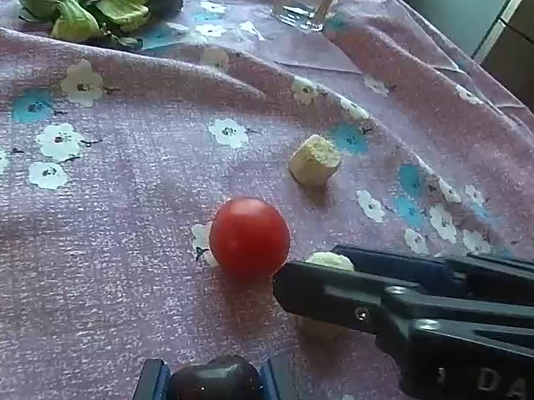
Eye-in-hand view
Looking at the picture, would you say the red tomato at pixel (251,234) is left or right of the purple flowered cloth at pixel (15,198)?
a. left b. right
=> b
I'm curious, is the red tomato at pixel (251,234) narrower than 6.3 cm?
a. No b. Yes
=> b
